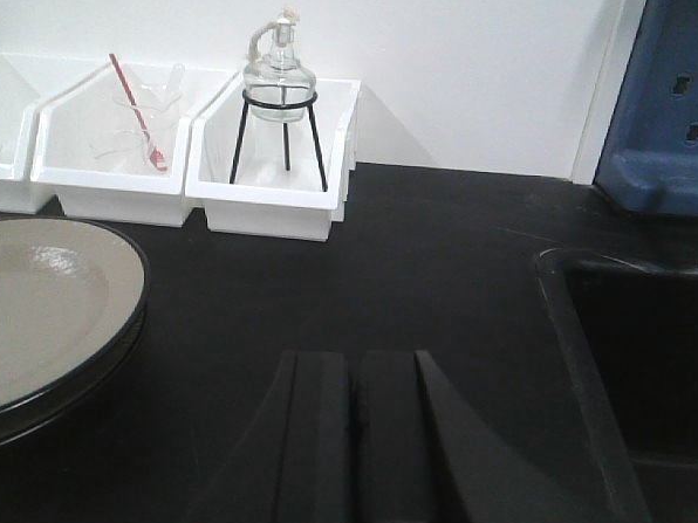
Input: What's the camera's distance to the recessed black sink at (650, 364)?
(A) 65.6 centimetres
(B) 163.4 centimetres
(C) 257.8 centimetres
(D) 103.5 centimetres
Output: (A) 65.6 centimetres
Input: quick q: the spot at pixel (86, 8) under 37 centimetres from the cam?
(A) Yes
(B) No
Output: (B) No
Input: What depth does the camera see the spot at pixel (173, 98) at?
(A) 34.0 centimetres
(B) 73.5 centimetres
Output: (B) 73.5 centimetres
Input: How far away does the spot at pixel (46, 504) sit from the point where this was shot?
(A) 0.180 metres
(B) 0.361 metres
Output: (B) 0.361 metres
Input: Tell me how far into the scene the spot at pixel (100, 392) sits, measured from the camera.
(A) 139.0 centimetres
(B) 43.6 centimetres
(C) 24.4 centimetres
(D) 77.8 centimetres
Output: (B) 43.6 centimetres
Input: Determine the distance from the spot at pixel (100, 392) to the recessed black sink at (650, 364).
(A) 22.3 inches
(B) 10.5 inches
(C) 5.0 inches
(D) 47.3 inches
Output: (A) 22.3 inches
